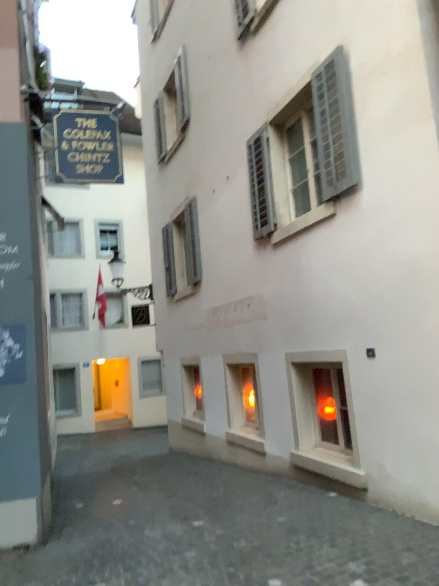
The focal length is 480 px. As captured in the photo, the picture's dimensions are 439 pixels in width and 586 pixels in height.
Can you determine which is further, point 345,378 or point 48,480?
point 345,378

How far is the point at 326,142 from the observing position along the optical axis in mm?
4848

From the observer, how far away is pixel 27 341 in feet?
14.2

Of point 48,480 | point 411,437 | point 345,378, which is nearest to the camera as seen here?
point 411,437

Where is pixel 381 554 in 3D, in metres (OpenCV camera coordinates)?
(1.13, 1.85, 3.35)

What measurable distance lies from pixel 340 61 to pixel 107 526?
492 centimetres

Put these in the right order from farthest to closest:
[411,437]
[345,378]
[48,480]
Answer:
[345,378] > [48,480] > [411,437]

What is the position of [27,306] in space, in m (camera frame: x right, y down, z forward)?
(-1.72, 0.18, 4.34)

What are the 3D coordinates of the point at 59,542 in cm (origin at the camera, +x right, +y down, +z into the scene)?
(-137, 220, 417)

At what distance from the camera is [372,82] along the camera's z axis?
4305 millimetres

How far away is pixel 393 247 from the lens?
4113mm

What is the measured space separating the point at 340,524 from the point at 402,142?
321 centimetres

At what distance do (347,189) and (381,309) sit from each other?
120 cm

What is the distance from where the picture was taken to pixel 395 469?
4.18 m

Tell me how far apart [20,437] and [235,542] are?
6.65 feet

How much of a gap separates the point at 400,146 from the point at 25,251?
3417 millimetres

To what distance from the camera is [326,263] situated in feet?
16.3

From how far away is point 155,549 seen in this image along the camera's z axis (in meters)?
3.88

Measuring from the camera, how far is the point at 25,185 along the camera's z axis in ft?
15.0

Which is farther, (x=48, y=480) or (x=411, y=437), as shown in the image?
(x=48, y=480)

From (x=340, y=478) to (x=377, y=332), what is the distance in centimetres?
164

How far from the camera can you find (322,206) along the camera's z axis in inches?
196
